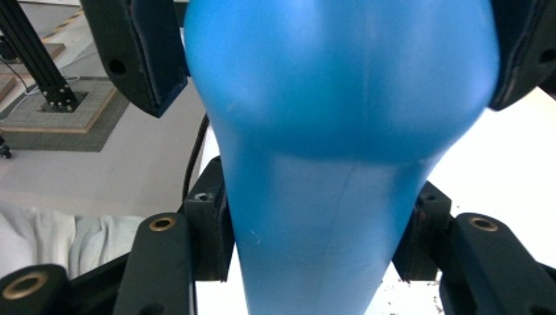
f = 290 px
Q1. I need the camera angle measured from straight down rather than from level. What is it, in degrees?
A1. 44

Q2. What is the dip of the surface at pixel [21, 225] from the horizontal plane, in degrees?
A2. 79

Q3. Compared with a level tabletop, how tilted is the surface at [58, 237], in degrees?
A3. 31

